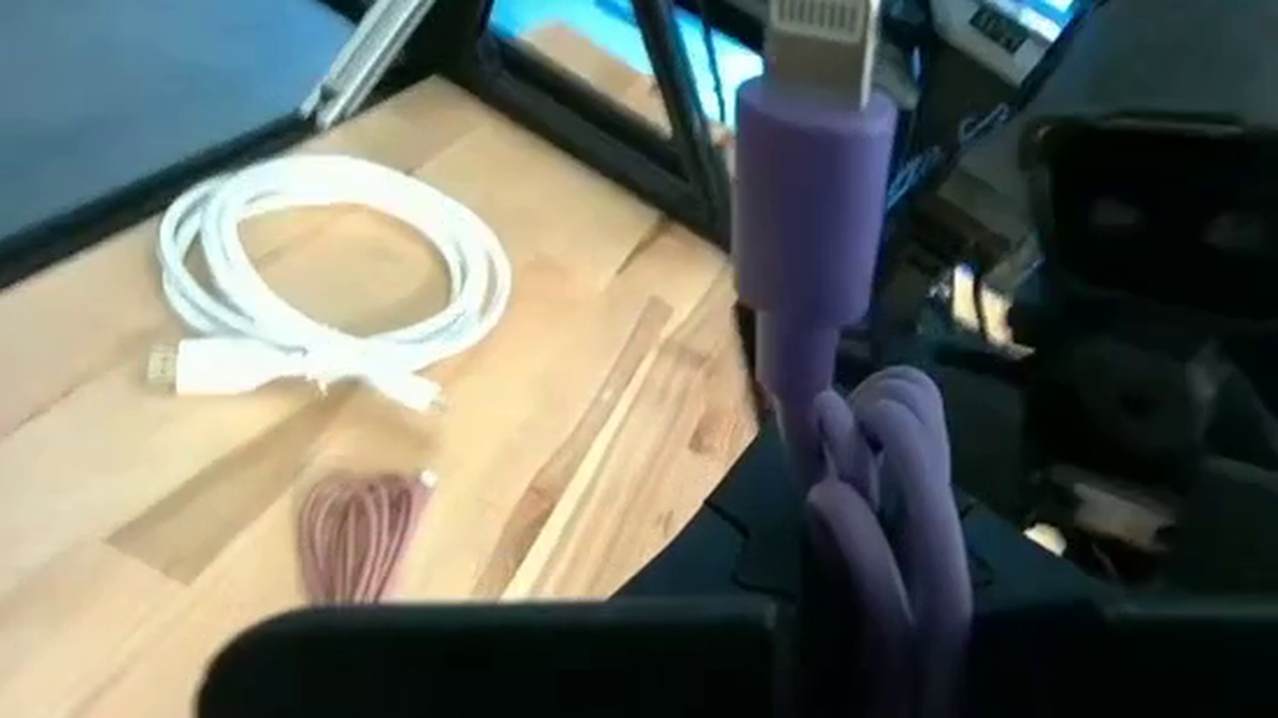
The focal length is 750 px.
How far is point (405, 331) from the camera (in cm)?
35.6
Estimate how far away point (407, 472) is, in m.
0.323
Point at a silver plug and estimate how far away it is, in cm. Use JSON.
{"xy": [823, 5], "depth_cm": 6.9}
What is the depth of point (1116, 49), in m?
0.123
